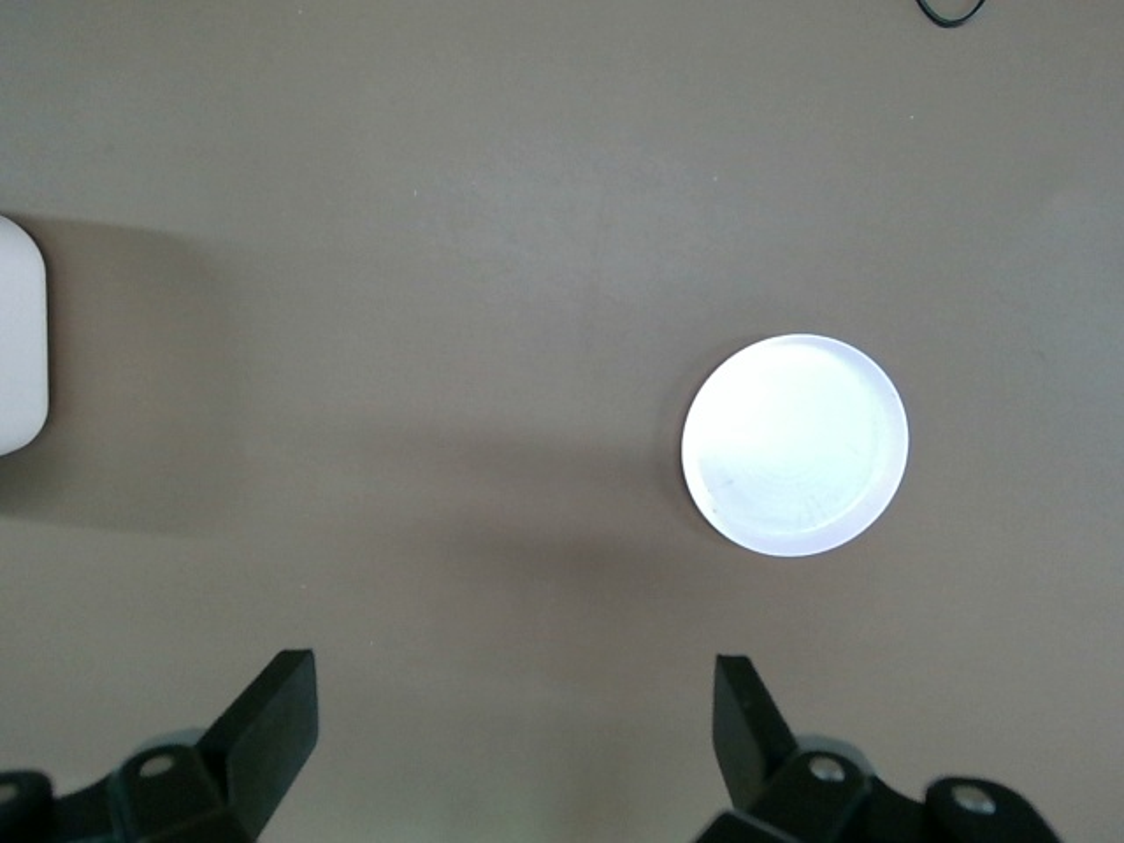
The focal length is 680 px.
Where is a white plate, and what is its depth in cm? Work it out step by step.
Position in the image: (794, 445)
Edges: (713, 527), (876, 364)
Span in the image = sqrt((876 - 713)^2 + (527 - 364)^2) = 231 px
Physical span ≈ 18.7 cm
Depth = focal length * physical span / span in the image = 680 * 18.7 / 231 = 55.0 cm
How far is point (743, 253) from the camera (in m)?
0.549
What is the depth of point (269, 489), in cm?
58.3
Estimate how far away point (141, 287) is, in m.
0.558
